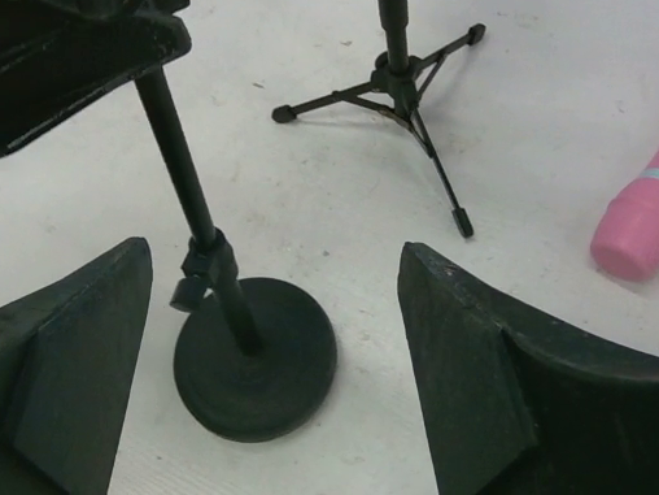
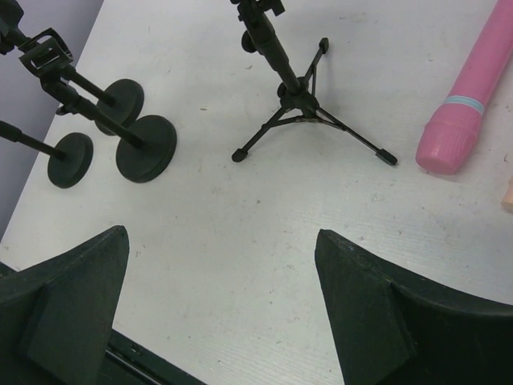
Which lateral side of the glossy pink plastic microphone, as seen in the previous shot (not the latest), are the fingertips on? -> left
